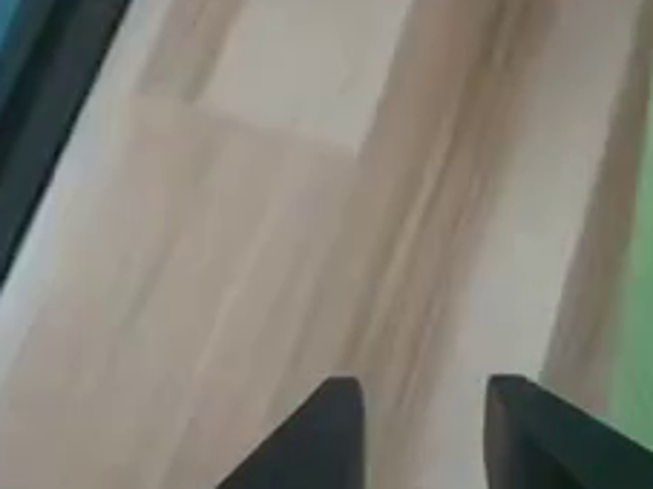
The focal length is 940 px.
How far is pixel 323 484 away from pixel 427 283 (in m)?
0.098

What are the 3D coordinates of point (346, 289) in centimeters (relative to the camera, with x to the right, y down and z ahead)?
(0.4, 0.8, 17.1)

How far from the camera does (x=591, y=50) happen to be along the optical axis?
0.185 metres

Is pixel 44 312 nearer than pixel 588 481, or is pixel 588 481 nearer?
pixel 588 481

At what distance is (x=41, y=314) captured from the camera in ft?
0.558

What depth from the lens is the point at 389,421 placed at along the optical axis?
163mm

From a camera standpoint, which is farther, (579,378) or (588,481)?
(579,378)

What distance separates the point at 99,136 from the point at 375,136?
5.3 centimetres

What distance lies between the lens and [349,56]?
185 mm

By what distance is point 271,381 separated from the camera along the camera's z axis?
0.166 meters

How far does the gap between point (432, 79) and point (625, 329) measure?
0.198ft

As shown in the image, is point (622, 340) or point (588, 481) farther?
point (622, 340)

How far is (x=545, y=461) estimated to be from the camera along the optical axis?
0.086 meters

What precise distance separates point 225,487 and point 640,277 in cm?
11.6

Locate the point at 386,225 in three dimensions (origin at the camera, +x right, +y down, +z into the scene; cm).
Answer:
(1.1, -0.3, 17.4)

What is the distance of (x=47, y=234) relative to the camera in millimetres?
175

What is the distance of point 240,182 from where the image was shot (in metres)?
0.177

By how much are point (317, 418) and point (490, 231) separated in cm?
9.1

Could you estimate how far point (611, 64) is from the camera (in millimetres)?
184

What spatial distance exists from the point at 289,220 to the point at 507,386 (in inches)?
3.10

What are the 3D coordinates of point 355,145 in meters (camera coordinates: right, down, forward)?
(0.006, -0.019, 0.179)
